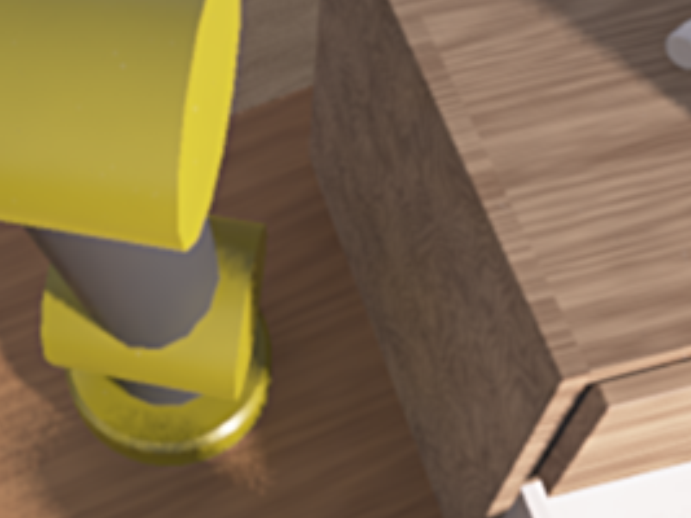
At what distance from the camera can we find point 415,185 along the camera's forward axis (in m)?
0.621

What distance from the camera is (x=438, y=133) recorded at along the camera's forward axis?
22.13 inches

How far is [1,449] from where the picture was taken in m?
0.747

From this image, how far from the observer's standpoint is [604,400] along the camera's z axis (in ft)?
1.662

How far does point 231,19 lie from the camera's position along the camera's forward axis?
1.325 feet
